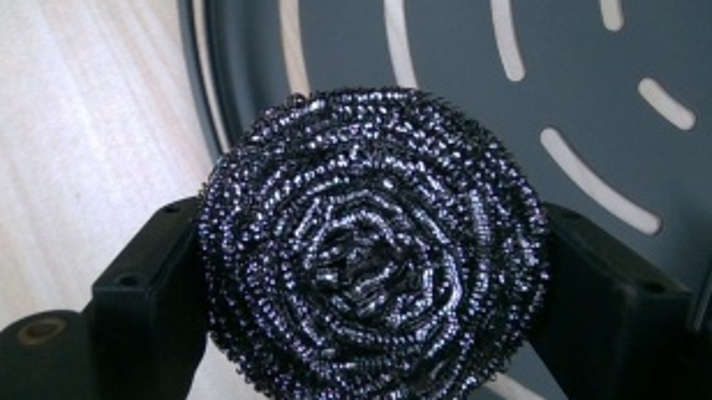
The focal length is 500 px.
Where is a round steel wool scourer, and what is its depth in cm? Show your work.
Pixel: (373, 227)
Edges: (246, 378), (490, 135)
Apparent size = sqrt((490 - 246)^2 + (378 - 135)^2) = 344 px
Actual size: about 5.1 cm
Depth = focal length * actual size / apparent size = 500 * 5.1 / 344 = 7.4 cm
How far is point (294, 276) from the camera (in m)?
0.071
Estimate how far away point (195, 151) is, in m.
0.196
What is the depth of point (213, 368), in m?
0.197
